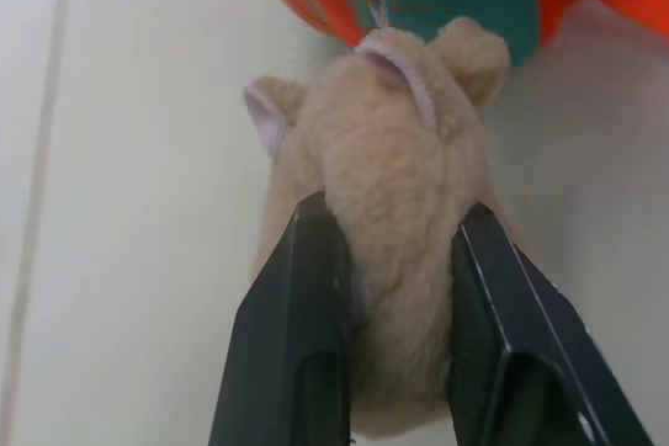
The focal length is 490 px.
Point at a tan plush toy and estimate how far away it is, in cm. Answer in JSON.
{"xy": [388, 227], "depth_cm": 7.1}
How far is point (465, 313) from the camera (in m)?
0.065
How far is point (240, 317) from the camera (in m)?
0.063
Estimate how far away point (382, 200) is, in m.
0.072
